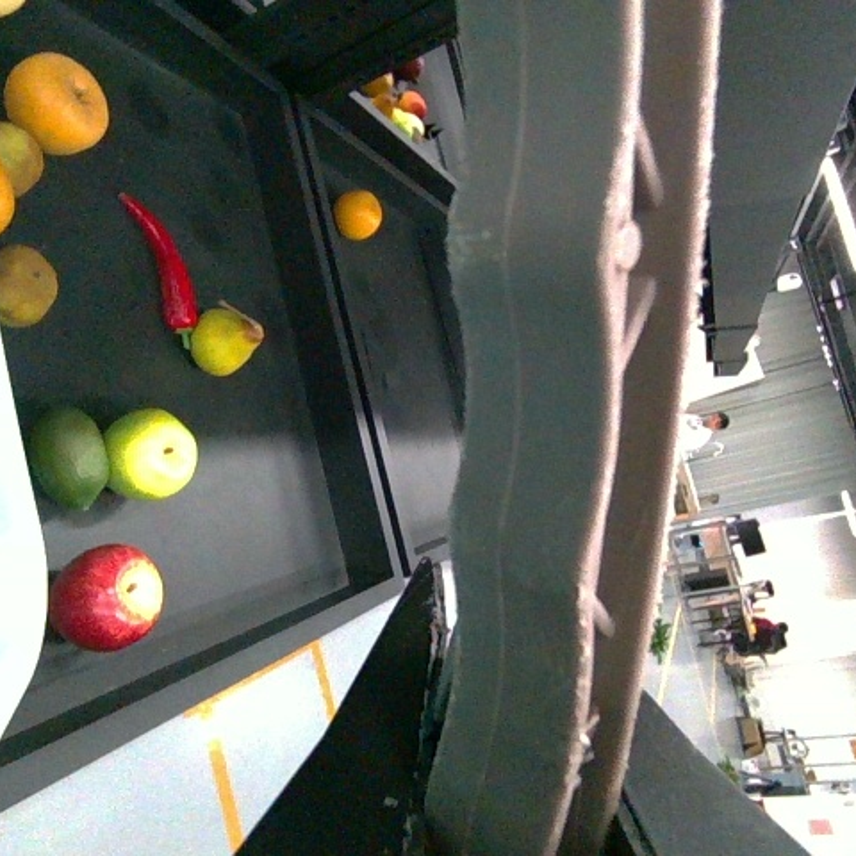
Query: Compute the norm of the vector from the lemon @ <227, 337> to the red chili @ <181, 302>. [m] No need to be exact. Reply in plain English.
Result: The real-world distance between the lemon @ <227, 337> and the red chili @ <181, 302> is approximately 0.06 meters.
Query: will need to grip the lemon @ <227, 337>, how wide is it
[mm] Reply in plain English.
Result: A grasp on the lemon @ <227, 337> requires a jaw opening of about 62 millimeters.
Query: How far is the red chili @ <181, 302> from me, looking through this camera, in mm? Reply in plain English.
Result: Seen from the camera, the red chili @ <181, 302> lies at a depth of 735 millimeters.
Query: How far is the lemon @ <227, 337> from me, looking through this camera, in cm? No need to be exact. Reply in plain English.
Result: The camera is separated from the lemon @ <227, 337> by 74 centimeters.
